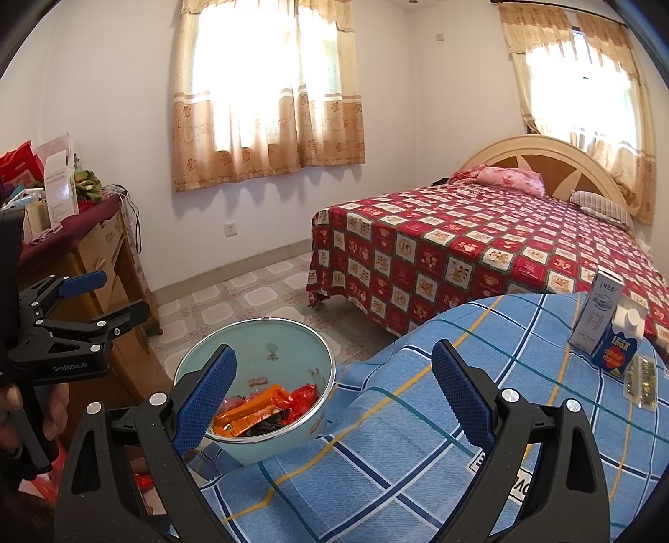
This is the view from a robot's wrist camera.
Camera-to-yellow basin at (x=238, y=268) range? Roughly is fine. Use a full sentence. I can't tell, because I don't see any yellow basin.
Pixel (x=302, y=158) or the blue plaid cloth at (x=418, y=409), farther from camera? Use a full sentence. As for pixel (x=302, y=158) and the blue plaid cloth at (x=418, y=409), the farther away is pixel (x=302, y=158).
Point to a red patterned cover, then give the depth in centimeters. (x=460, y=251), 64 centimeters
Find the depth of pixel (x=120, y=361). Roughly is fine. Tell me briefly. The camera is separated from pixel (x=120, y=361) by 42 centimeters.
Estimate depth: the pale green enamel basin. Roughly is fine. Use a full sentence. The depth of the pale green enamel basin is 41 centimeters.
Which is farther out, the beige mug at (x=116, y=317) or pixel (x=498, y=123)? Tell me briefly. I can't spot any beige mug.
